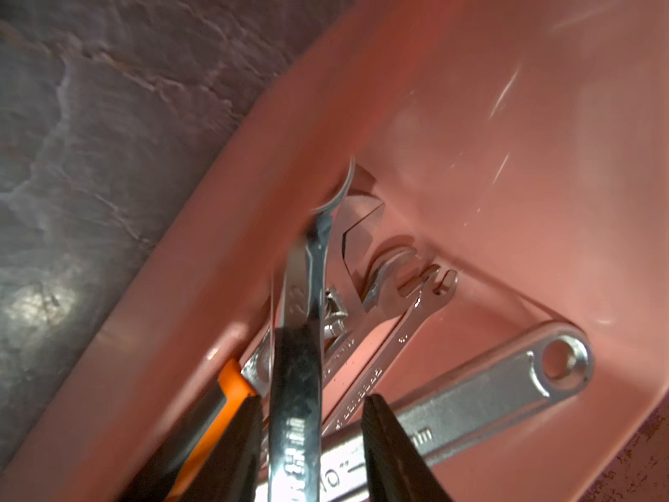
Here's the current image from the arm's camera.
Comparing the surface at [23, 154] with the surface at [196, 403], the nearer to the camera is the surface at [23, 154].
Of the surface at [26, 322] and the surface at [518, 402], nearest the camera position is the surface at [26, 322].
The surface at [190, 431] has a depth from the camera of 0.108m.
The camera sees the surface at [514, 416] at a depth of 0.113m.
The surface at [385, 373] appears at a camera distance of 0.156m.
